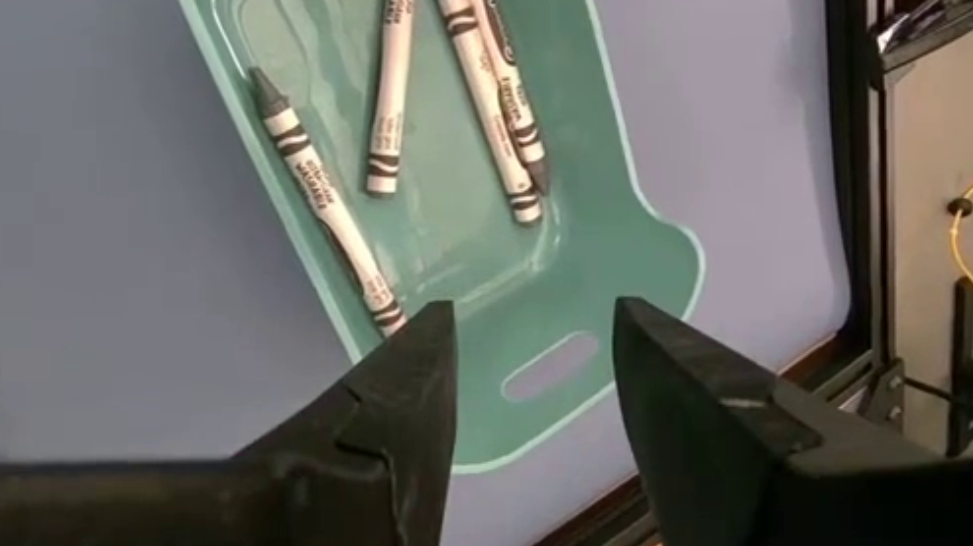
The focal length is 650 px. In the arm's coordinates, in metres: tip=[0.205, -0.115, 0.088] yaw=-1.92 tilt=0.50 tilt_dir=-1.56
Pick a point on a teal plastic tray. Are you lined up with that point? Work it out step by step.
Teal plastic tray: at (612, 173)
Going straight down, the gripper lands at: (364, 240)
Offset right in the image ≈ 0.075 m
Offset up in the image ≈ 0.019 m
Image right, in the arm's axes = (cos(yaw), sin(yaw)) = (cos(-1.92), sin(-1.92)) = (-0.342, -0.940)
Image up, in the arm's axes = (-sin(yaw), cos(yaw)) = (0.940, -0.342)
Move = offset right × image right + offset up × image up = 0.075 × (-0.342, -0.940) + 0.019 × (0.940, -0.342) = (-0.008, -0.077) m
Target = tip + move = (0.205, -0.115) + (-0.008, -0.077) = (0.197, -0.192) m
Length of the move = √((-0.008)² + (-0.077)²) = 0.077 m
Lined up (within 0.02 m)? 0.077 ≥ 0.02, so no
